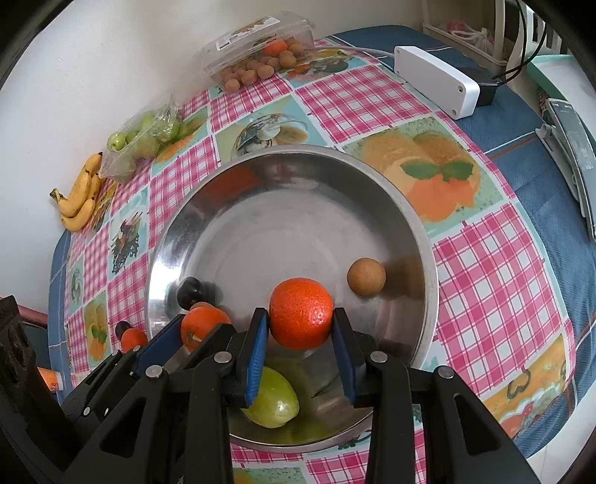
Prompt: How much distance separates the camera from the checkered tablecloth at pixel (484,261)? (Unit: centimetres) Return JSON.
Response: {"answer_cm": 13}

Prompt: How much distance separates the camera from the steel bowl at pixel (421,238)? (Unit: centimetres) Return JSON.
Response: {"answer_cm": 12}

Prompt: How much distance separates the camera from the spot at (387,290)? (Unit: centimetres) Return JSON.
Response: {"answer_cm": 15}

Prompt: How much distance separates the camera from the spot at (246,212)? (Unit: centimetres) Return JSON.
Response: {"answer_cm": 20}

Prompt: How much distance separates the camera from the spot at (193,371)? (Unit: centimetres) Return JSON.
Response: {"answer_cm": 7}

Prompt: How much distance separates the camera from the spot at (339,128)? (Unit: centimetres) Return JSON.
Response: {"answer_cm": 20}

